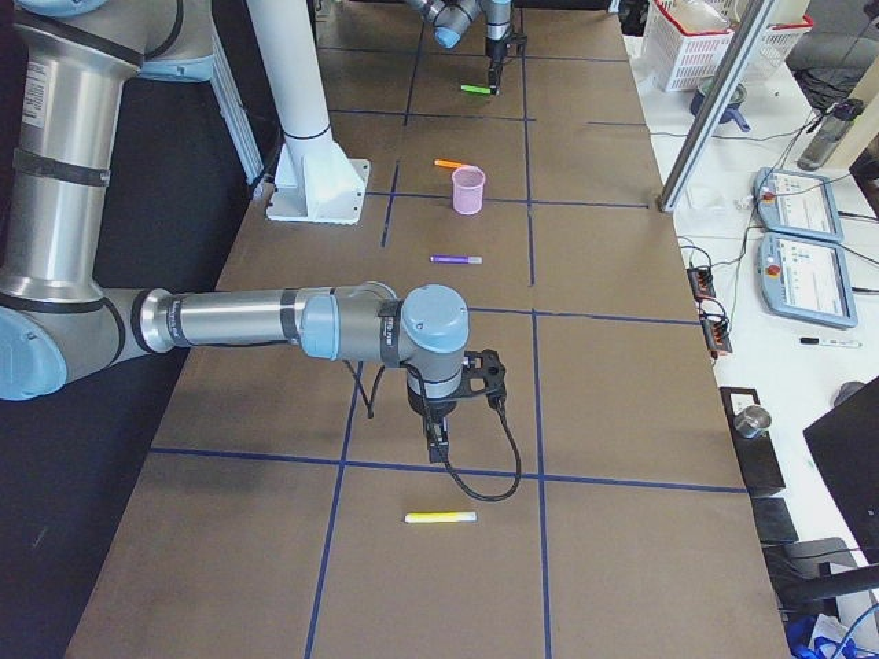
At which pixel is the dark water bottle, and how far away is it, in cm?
(827, 131), 164.5 cm
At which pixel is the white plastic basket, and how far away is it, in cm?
(684, 39), 180.1 cm
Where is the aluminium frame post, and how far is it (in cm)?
(668, 201), 141.3 cm
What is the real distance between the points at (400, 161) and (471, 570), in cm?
115.7
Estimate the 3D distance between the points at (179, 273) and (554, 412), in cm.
97.3
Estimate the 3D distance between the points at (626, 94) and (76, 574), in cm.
204.5
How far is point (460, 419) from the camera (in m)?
1.07
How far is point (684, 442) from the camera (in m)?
1.05
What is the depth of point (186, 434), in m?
1.06
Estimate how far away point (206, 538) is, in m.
0.94
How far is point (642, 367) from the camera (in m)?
1.16
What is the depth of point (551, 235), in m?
1.39
